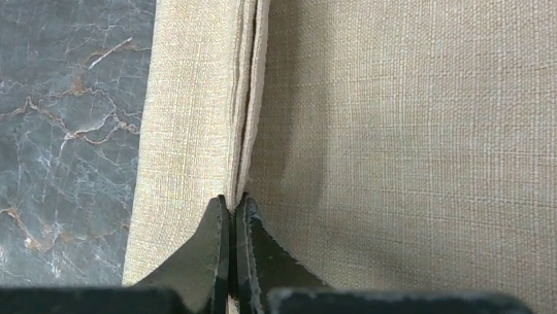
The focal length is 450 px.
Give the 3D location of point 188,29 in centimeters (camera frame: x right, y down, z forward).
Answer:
(-3.6, -5.1, 17.5)

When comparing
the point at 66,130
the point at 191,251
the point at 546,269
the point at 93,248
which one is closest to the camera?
the point at 191,251

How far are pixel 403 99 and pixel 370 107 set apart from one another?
0.034 ft

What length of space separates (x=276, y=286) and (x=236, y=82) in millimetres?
96

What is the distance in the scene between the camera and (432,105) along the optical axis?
135mm

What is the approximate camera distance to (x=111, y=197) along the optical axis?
8.23 inches

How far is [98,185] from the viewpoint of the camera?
21.4 cm

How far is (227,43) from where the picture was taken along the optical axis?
16.5 centimetres

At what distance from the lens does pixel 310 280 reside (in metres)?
0.08

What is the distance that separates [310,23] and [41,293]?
13.9cm

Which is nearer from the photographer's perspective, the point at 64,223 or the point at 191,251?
the point at 191,251

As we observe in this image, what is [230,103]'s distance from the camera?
0.525 ft

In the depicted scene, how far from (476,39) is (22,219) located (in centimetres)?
24.2

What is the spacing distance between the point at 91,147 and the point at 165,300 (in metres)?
0.20

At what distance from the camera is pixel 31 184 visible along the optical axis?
24.3 centimetres

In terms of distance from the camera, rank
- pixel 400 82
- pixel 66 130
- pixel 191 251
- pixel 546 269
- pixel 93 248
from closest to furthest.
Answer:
pixel 191 251 → pixel 546 269 → pixel 400 82 → pixel 93 248 → pixel 66 130

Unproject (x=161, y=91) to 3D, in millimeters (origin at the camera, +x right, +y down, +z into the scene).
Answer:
(-48, -27, 177)

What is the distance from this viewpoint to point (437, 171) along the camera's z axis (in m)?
0.13

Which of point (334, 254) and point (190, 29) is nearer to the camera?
point (334, 254)

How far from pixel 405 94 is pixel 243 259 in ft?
0.25

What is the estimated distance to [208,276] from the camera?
8.2cm

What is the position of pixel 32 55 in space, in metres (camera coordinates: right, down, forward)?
(-0.148, -0.062, 0.256)

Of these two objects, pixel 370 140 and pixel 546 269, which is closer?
pixel 546 269
